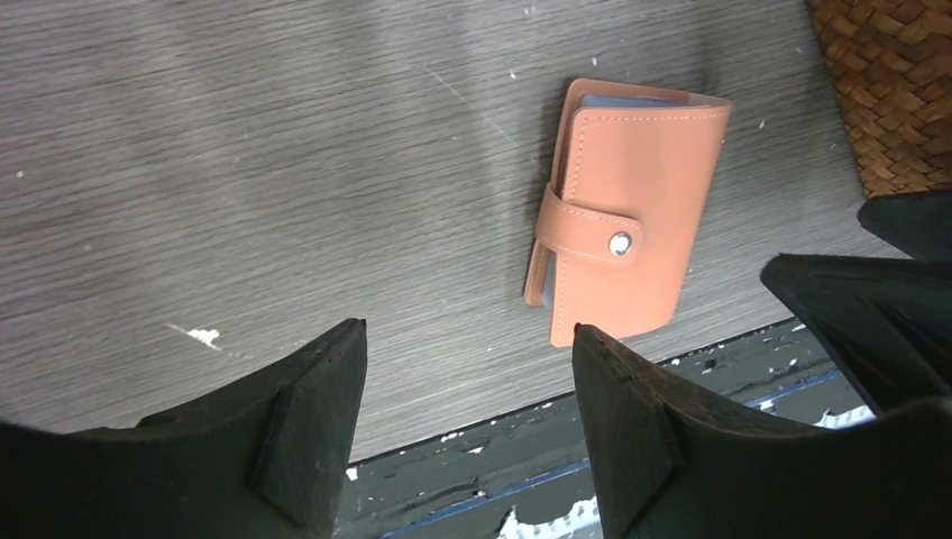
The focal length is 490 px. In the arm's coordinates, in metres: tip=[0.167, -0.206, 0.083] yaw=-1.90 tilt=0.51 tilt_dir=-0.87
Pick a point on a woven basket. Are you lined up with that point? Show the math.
Woven basket: pixel (884, 36)
Spot straight below the gripper: (424, 246)
Gap right in the picture ≈ 0.172 m
Gap up in the picture ≈ 0.083 m
Picture right, in the arm's axes = (cos(yaw), sin(yaw)) = (cos(-1.90), sin(-1.90)) = (-0.323, -0.946)
Picture up, in the arm's axes = (-sin(yaw), cos(yaw)) = (0.946, -0.323)
Move = gap right × picture right + gap up × picture up = 0.172 × (-0.323, -0.946) + 0.083 × (0.946, -0.323) = (0.023, -0.190) m
Goal = tip + move = (0.167, -0.206) + (0.023, -0.190) = (0.190, -0.396) m
Distance to move = √(0.023² + (-0.190)²) = 0.191 m
Lined up (within 0.02 m)? 0.191 ≥ 0.02, so no
